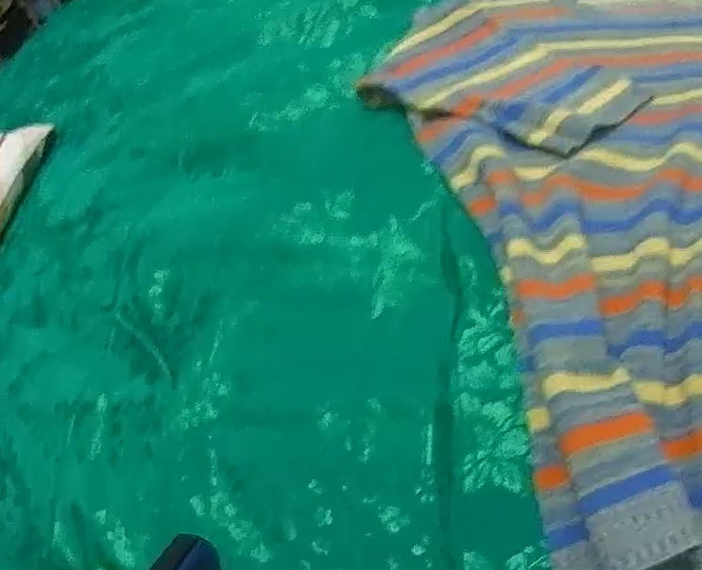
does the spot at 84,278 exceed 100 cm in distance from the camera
No.

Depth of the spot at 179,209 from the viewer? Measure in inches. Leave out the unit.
16.6

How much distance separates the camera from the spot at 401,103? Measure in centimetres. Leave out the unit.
40.4

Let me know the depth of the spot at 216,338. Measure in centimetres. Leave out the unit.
33.1

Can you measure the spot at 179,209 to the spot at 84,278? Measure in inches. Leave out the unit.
3.6

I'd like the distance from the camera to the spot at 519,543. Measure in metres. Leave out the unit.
0.215

